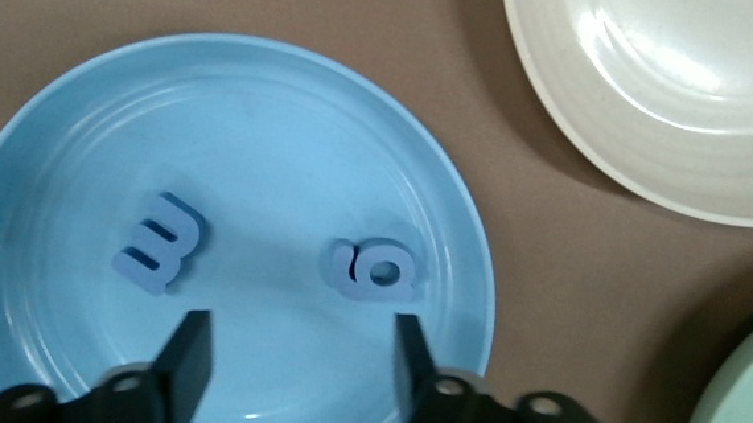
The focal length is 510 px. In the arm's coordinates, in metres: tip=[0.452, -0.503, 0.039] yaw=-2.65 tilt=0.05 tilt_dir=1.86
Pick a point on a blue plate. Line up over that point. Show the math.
Blue plate: at (68, 139)
Spot straight below the gripper: (309, 301)
Error right in the image ≈ -0.088 m
Error up in the image ≈ 0.067 m
Image right, in the arm's axes = (cos(yaw), sin(yaw)) = (cos(-2.65), sin(-2.65)) = (-0.882, -0.472)
Image up, in the arm's axes = (-sin(yaw), cos(yaw)) = (0.472, -0.882)
Move = error right × image right + error up × image up = -0.088 × (-0.882, -0.472) + 0.067 × (0.472, -0.882) = (0.109, -0.018) m
Target = tip + move = (0.452, -0.503) + (0.109, -0.018) = (0.561, -0.521) m
Distance to move = √(0.109² + (-0.018)²) = 0.110 m
Lined up already (within 0.02 m)? 0.110 ≥ 0.02, so no
